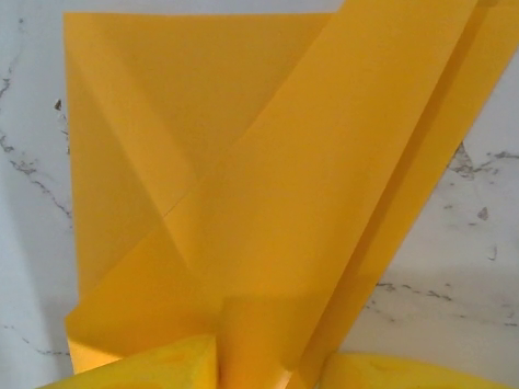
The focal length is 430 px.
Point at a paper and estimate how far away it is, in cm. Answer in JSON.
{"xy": [260, 156], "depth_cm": 8.3}
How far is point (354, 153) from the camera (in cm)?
7.7
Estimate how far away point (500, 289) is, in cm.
7.7
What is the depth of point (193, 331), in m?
0.092
